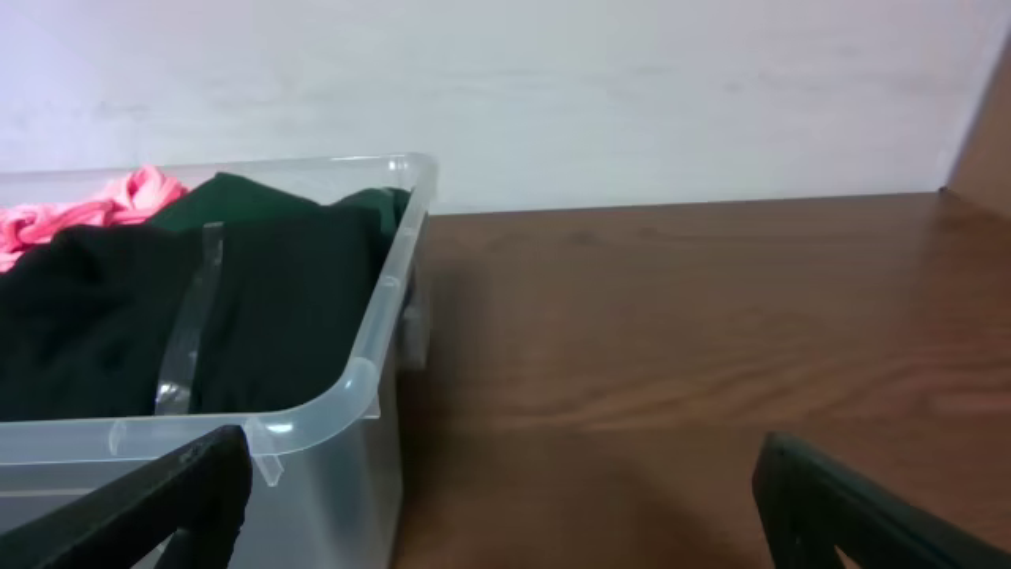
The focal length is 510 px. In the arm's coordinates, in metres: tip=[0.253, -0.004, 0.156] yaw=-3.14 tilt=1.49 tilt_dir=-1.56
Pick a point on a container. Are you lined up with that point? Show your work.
Container: pixel (381, 354)
Spot straight below the gripper: below the image
Gap right in the image ≈ -0.050 m
Gap up in the image ≈ 0.091 m
Image right, in the arm's axes = (cos(yaw), sin(yaw)) = (cos(-3.14), sin(-3.14)) = (-1.000, -0.002)
Image up, in the arm's axes = (-sin(yaw), cos(yaw)) = (0.002, -1.000)
Move = gap right * image right + gap up * image up = -0.050 * (-1.000, -0.002) + 0.091 * (0.002, -1.000) = (0.050, -0.091) m
Goal = tip + move = (0.253, -0.004) + (0.050, -0.091) = (0.303, -0.095) m
Distance to move = sqrt(0.050^2 + (-0.091)^2) = 0.104 m
Lined up (within 0.02 m)? 0.104 >= 0.02, so no
